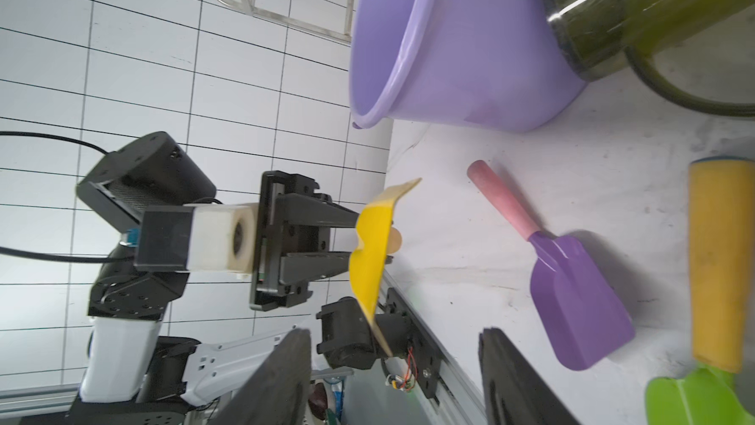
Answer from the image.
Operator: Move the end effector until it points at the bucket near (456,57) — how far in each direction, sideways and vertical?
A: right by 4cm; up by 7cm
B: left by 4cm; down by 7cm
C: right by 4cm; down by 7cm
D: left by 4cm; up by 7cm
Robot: A
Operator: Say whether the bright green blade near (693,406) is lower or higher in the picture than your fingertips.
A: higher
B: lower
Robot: B
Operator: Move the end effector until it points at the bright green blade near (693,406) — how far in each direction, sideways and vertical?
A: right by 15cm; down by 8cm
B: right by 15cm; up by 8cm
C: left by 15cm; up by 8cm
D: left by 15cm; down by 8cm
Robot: A
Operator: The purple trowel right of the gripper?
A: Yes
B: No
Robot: A
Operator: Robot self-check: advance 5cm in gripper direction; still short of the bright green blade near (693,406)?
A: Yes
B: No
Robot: B
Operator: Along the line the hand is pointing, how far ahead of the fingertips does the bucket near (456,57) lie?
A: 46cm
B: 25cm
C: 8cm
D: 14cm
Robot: D
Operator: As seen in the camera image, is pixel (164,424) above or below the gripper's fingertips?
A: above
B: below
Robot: B
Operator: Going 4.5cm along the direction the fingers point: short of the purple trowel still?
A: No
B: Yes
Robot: B
